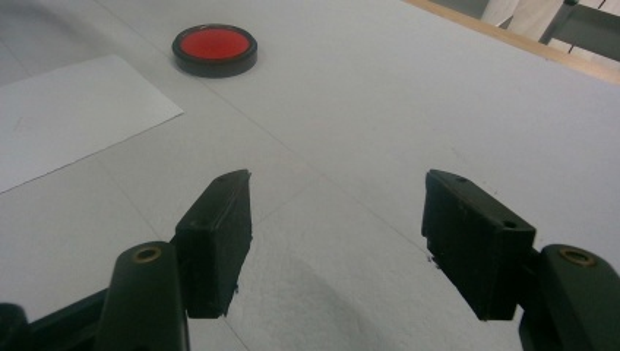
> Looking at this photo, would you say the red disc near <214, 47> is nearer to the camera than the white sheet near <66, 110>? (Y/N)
N
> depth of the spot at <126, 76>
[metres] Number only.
0.242
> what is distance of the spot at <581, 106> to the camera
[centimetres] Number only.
27.1
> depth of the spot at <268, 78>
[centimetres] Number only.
25.8
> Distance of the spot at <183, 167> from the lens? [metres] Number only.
0.187
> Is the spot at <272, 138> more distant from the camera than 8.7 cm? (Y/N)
Y
